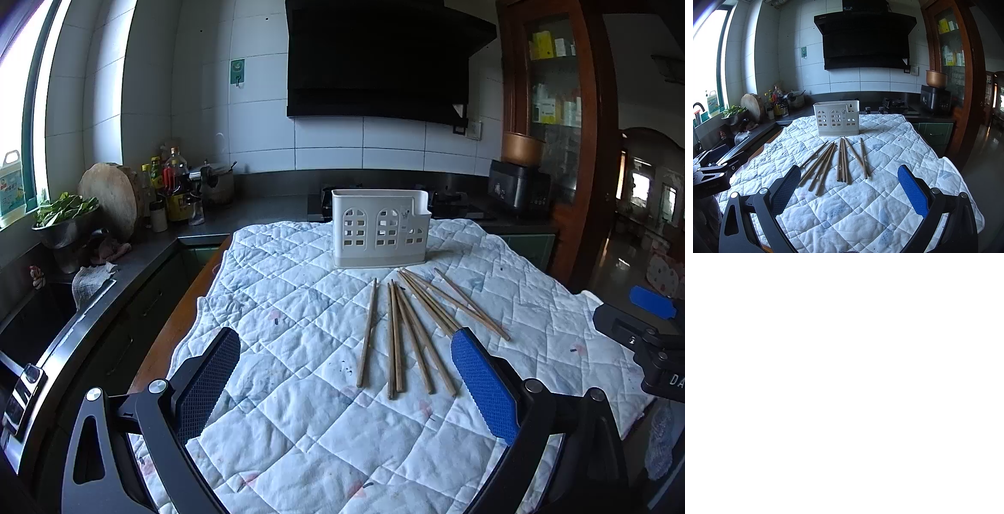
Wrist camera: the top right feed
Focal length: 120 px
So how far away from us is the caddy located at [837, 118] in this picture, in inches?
19.5 inches.
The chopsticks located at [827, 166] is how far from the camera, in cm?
34.4 centimetres.
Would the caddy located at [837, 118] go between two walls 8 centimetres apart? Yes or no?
No.
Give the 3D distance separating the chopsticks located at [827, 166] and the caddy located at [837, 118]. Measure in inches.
8.7 inches.
